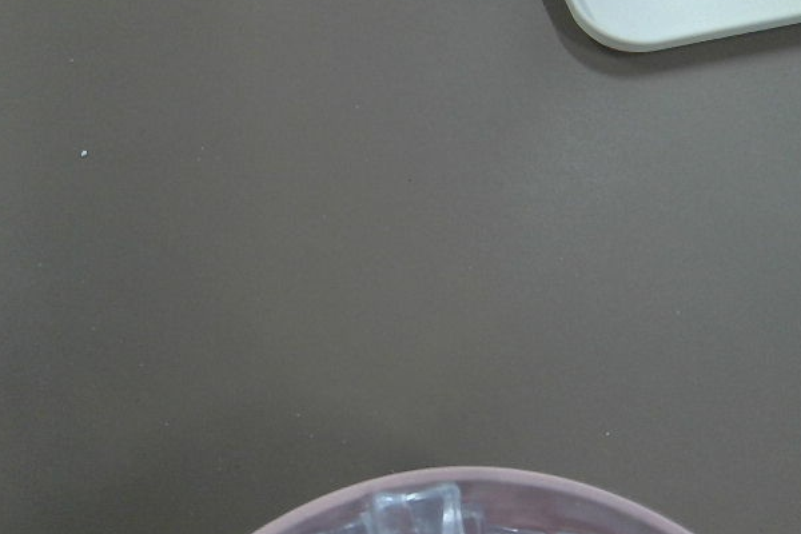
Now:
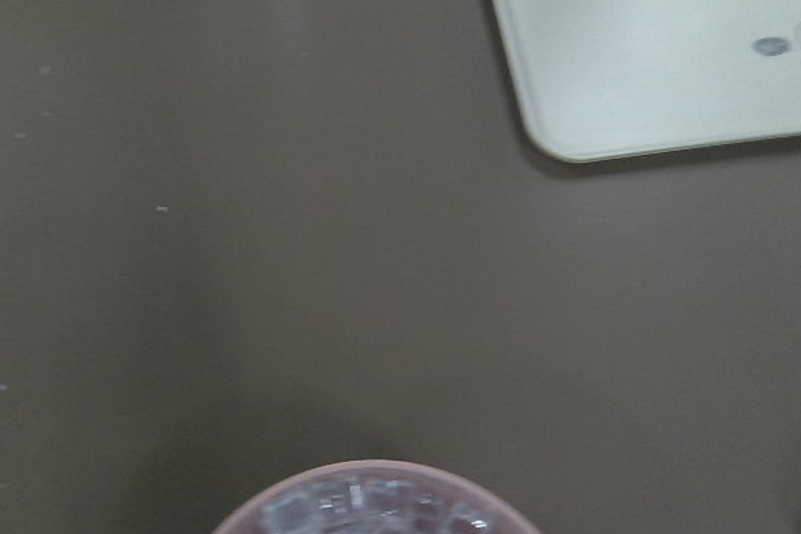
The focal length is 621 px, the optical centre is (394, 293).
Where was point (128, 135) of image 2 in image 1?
[106, 68]
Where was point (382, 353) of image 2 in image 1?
[495, 312]
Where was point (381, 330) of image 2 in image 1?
[488, 281]
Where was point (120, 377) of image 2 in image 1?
[117, 386]
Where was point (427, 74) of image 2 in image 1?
out of view
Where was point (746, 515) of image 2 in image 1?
out of view
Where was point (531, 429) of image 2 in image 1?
[732, 395]
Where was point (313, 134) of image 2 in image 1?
[353, 44]
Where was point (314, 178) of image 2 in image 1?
[362, 96]
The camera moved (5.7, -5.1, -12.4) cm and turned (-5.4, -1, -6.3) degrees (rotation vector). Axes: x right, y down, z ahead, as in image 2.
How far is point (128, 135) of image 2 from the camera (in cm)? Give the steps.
Same point in image 1: (106, 68)
Lens distortion: small
Without the rotation = (106, 68) rotated by (5.4, 1, 6.3) degrees = (138, -30)
Shift in y = -30 - 135 = -165 px
Pixels from centre = -30 - 293 = -323 px
Depth = (focal length * move down - pixels from centre * move ahead) / shift = (621 * (-5.1) - (-323) * (-12.4)) / (-165) = (-3167.1 - 4005.2) / (-165) = -7172.3 / (-165) = 43.5 cm
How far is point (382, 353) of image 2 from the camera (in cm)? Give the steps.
Same point in image 1: (495, 312)
Lens distortion: small
Without the rotation = (495, 312) rotated by (5.4, 1, 6.3) degrees = (507, 265)
Shift in x = 507 - 382 = 125 px
Pixels from centre = 507 - 394 = 113 px
Depth = (focal length * move right - pixels from centre * move ahead) / shift = (621 * 5.7 - 113 * (-12.4)) / 125 = (3539.7 - (-1401.2)) / 125 = 4940.9 / 125 = 39.5 cm
